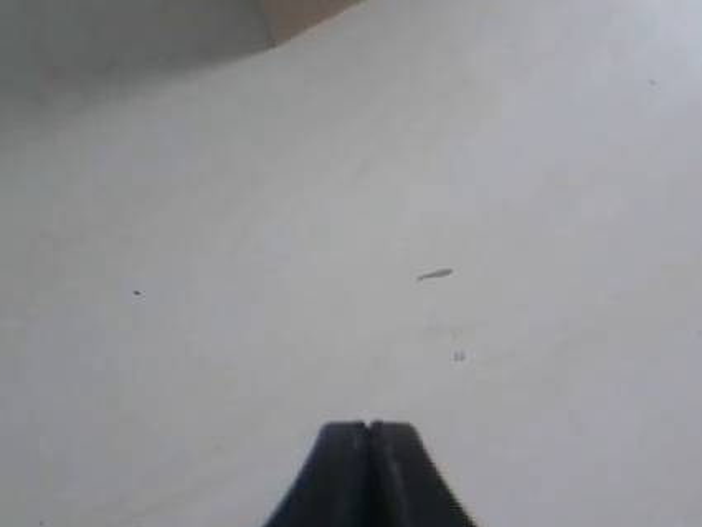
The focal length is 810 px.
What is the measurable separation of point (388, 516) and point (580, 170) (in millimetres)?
238

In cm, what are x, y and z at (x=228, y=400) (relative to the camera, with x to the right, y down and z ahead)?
(-4.0, 4.5, 26.6)

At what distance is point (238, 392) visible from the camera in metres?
0.27

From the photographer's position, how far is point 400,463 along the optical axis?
0.332 feet

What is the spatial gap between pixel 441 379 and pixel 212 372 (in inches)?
3.28

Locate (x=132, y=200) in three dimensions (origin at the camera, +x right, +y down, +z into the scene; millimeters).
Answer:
(-66, -19, 249)

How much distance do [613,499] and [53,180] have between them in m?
0.24

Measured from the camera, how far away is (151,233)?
252 mm

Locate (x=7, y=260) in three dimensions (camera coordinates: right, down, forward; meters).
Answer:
(-0.099, -0.001, 0.239)

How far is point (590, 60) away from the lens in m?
0.30

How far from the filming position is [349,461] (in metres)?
0.10

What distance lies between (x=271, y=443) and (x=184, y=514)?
0.04 m

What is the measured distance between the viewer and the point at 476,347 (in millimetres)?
296

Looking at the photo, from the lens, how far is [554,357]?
309 mm

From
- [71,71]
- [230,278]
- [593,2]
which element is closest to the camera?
[71,71]

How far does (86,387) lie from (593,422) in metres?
0.19

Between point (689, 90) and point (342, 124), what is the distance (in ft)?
0.48

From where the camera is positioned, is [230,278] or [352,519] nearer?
[352,519]

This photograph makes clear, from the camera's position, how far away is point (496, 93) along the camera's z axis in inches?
11.37

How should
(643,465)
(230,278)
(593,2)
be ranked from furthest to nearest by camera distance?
(643,465), (593,2), (230,278)

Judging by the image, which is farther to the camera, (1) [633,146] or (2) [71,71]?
(1) [633,146]

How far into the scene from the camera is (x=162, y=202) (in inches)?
9.93
